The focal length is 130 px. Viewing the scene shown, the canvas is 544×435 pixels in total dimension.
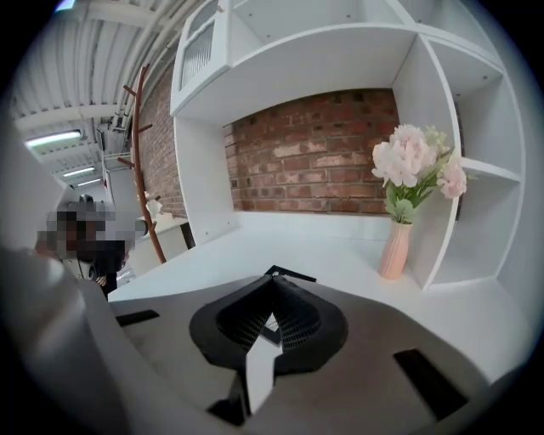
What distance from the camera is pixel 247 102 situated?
0.370 metres

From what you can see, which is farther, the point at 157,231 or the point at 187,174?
the point at 157,231

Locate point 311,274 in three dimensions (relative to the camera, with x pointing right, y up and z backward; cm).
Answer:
(9.3, -14.7, -28.9)

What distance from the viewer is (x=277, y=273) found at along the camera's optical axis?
30.3cm

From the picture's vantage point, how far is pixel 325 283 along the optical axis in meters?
0.256

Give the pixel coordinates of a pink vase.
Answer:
[393, 250]

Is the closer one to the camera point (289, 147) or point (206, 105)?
point (206, 105)

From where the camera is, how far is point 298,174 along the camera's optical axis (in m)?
0.524

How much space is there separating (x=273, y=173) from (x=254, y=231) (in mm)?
277

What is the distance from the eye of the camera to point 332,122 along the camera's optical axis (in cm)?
40.0

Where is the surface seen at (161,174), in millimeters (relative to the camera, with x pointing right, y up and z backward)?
(-1290, 458, -1183)

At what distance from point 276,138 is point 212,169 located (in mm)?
312

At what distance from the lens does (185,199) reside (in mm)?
425

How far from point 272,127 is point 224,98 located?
242 millimetres

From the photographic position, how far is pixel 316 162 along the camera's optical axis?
476 millimetres

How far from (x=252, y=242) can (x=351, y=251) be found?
34.1cm

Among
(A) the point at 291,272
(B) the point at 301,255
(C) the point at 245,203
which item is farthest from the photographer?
(C) the point at 245,203

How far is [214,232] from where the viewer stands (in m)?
0.550
